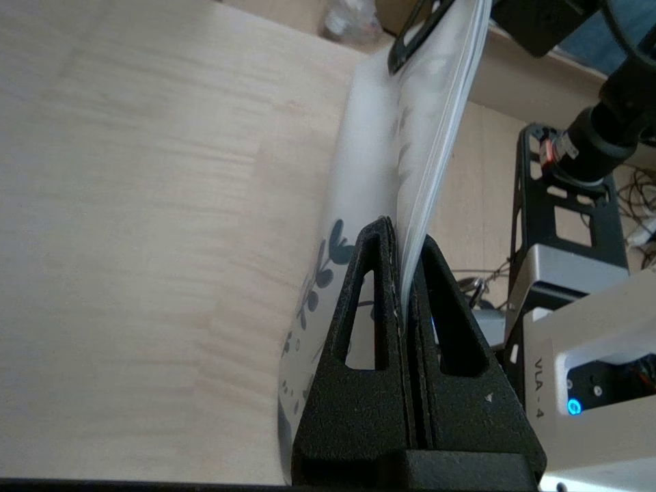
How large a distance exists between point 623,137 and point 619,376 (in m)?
0.286

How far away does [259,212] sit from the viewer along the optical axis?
287 mm

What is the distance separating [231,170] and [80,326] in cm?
12.8

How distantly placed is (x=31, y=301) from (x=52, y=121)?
11.9 centimetres

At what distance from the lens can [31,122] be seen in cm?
27.9

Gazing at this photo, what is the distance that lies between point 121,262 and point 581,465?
0.394 meters

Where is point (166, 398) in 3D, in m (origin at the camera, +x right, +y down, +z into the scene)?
(-0.080, 0.076, 0.223)

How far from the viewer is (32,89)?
0.950ft

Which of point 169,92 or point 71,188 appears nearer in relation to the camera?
point 71,188

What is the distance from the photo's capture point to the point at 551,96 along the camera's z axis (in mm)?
1432

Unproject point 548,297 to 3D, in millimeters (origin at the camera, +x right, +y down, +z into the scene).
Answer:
(264, 62, 513)

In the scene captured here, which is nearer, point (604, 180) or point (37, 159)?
point (37, 159)

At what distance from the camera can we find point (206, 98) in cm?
31.7

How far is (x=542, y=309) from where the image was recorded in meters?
0.499

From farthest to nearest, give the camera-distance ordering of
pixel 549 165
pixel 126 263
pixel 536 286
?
pixel 549 165 → pixel 536 286 → pixel 126 263

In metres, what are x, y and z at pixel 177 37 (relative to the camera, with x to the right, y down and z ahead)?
(-0.111, -0.154, 0.334)

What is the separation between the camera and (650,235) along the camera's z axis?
1.443 m

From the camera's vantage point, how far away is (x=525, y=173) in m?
0.604

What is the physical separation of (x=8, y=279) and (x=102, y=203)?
0.061 metres

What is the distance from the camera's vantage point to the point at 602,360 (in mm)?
500

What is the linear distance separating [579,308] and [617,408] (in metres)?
0.107

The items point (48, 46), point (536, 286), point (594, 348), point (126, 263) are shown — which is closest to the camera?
point (126, 263)
